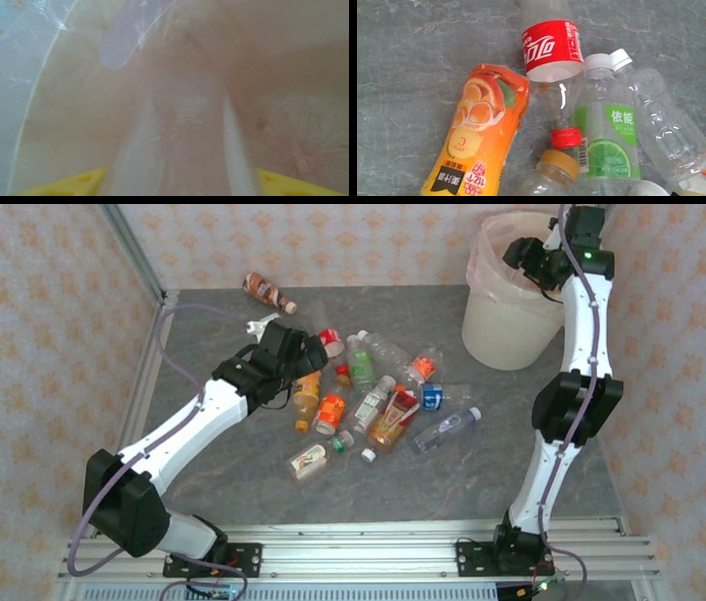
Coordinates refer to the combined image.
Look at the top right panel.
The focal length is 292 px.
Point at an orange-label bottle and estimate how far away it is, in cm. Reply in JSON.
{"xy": [482, 143], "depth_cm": 23.3}
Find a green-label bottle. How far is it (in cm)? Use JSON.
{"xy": [609, 143], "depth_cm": 28.1}
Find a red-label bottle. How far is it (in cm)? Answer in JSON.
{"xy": [551, 51], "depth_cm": 28.6}
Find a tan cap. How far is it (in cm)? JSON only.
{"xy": [559, 163], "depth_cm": 27.2}
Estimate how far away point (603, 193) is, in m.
0.27
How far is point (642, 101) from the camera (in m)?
0.32
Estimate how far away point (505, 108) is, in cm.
24.9
